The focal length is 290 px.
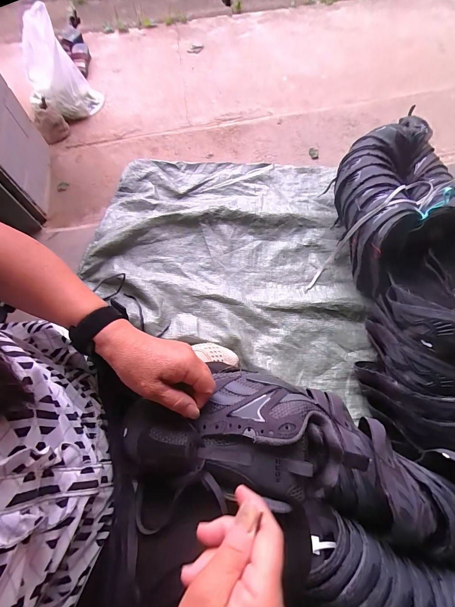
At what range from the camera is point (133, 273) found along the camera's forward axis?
32.00 inches

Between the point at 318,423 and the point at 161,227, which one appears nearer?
the point at 318,423

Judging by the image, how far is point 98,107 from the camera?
1.06 meters

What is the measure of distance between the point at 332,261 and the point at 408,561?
0.67 m

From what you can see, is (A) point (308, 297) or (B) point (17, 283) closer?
(B) point (17, 283)

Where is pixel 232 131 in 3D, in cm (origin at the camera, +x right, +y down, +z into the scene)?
(1.7, -63.0, 103.9)

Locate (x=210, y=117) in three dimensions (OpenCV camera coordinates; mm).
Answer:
(-68, -732, 1111)

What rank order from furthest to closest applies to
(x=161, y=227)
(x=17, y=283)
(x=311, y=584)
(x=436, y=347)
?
(x=161, y=227) → (x=436, y=347) → (x=311, y=584) → (x=17, y=283)

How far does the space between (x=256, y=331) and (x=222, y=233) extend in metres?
0.32

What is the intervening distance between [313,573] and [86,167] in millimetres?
1183

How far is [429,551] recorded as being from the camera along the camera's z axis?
558mm

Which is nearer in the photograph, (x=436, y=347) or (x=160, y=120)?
(x=436, y=347)

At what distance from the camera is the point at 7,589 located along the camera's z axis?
19.6cm

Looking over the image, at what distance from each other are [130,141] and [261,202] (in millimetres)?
522

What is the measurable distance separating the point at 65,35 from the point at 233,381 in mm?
1539

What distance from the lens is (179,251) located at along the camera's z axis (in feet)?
2.83

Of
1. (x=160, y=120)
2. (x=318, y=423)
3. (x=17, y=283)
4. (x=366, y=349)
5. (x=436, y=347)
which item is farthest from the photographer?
(x=160, y=120)

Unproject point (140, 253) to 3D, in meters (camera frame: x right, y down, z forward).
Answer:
(-0.261, -0.150, 0.853)

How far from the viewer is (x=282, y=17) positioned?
4.216 feet

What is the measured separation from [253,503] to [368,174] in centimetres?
79.3

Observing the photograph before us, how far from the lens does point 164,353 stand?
30.6cm

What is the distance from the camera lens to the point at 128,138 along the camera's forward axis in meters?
1.01

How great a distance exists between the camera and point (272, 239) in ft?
2.92
